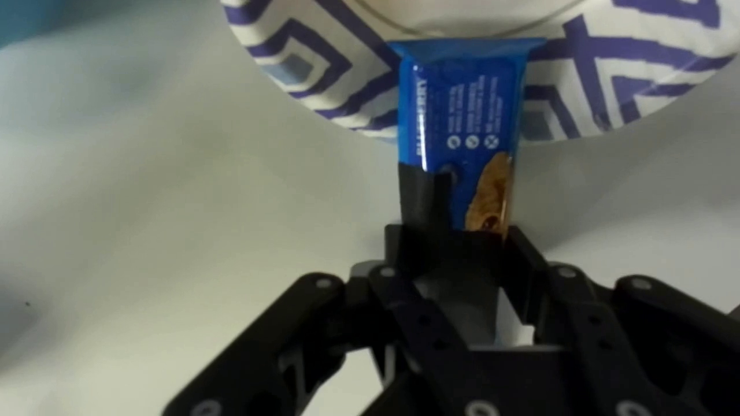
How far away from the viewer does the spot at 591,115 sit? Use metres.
I'd estimate 0.134 metres.
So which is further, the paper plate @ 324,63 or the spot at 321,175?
The more distant is the spot at 321,175.
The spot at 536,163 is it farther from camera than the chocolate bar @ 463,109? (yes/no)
Yes.
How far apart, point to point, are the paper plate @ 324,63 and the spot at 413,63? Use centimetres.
That's roughly 2.7 centimetres.
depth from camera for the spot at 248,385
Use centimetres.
I'd say 8.3 centimetres.
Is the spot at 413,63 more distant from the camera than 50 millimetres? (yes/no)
Yes.
